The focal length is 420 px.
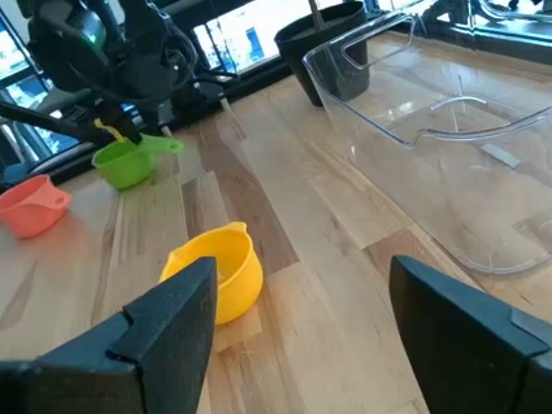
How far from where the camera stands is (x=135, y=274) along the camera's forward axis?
0.400 m

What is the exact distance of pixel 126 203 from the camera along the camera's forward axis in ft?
1.781

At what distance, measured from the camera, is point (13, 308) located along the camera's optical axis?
1.416 feet

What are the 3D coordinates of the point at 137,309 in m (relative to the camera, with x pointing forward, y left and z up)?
(0.073, 0.024, -0.018)

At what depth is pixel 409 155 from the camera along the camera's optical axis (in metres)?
0.252

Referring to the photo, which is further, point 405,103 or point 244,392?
point 405,103

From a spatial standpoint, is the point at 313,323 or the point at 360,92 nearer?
the point at 313,323

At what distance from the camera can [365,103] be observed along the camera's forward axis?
1.705ft

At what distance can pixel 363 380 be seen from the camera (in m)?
0.232

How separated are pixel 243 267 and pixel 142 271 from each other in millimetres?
154

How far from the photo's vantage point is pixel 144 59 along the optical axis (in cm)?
49.7

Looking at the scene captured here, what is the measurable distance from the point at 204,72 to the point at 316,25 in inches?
10.05

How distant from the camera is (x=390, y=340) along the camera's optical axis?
246 millimetres

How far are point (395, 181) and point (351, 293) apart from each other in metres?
0.117

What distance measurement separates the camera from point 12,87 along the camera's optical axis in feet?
10.275

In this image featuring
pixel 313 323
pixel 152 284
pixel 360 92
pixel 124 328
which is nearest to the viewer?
pixel 124 328

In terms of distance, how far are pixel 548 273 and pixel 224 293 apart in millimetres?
197

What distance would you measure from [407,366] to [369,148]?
0.223 meters

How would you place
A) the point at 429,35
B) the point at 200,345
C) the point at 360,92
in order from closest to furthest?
the point at 200,345
the point at 360,92
the point at 429,35

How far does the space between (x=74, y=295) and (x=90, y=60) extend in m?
0.231

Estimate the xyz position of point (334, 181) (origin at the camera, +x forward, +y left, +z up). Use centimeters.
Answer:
(40.4, -5.6, 2.5)

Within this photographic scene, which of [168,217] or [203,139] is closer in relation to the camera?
[168,217]

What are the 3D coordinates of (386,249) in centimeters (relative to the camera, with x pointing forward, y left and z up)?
(30.6, -8.0, -3.1)
